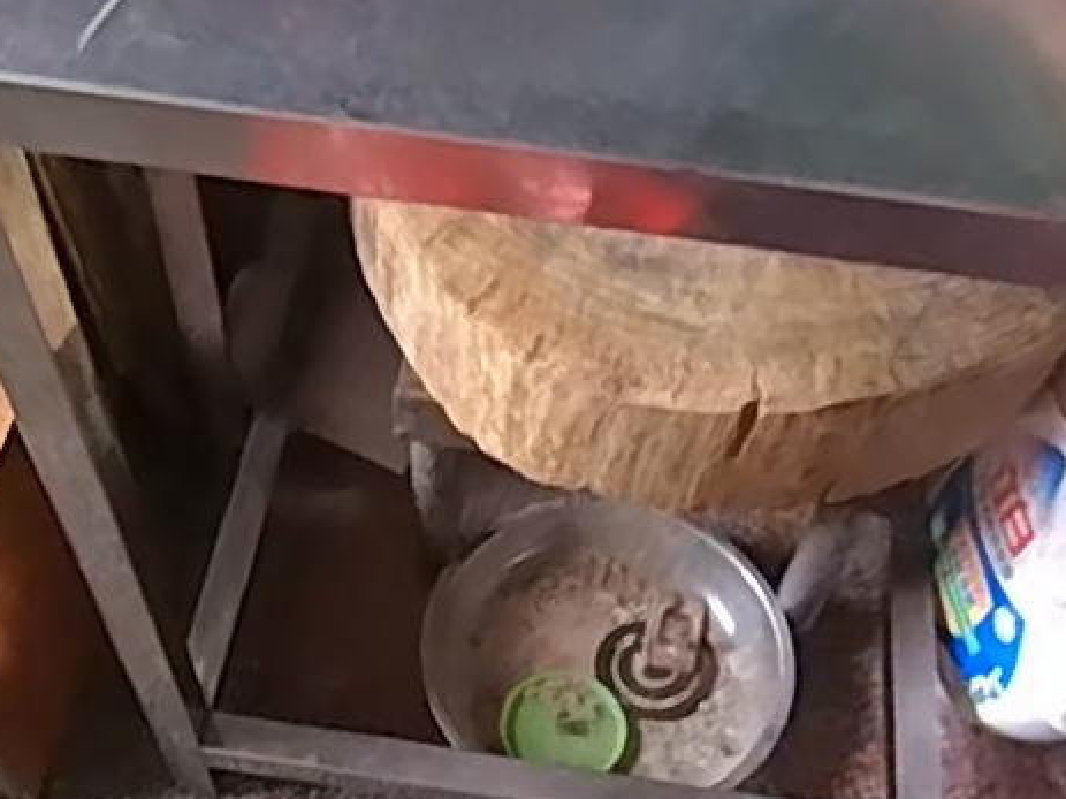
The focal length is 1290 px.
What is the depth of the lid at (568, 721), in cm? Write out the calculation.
Opposite edges: (498, 726), (635, 726)
Physical size ≈ 8.0 cm
Apparent size = 635 − 498 = 137 px
Depth = focal length × physical size / apparent size = 1290 × 8.0 / 137 = 75.3 cm
